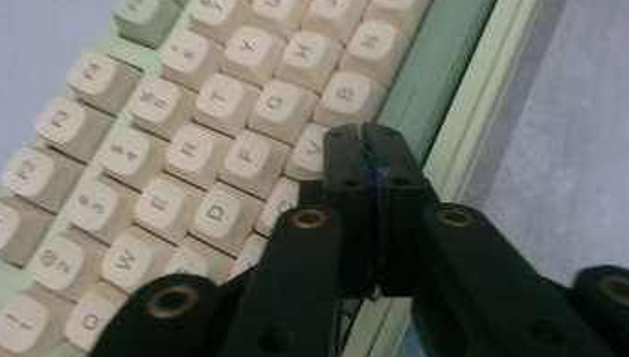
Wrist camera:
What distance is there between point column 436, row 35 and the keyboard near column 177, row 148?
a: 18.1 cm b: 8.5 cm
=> b
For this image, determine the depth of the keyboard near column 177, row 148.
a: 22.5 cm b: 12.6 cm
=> b
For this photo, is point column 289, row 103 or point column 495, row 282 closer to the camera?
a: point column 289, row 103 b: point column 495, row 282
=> b
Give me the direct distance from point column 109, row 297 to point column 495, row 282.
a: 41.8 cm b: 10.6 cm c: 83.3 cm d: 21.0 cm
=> b
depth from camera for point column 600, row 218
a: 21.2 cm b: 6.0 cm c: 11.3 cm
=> c
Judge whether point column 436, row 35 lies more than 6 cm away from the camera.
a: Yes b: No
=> a
